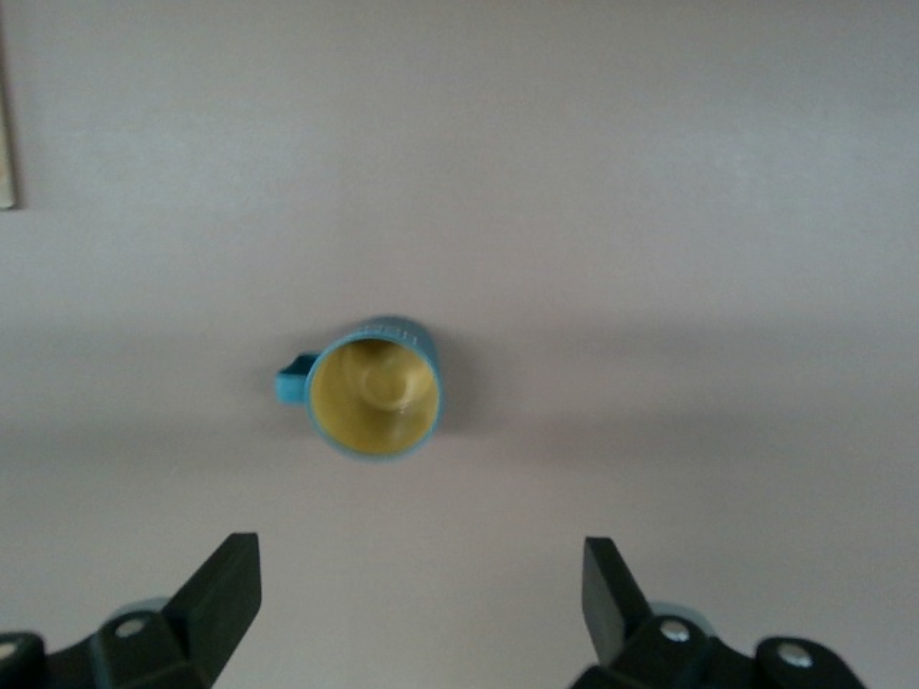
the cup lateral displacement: left: 5.9 cm
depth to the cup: 43.8 cm
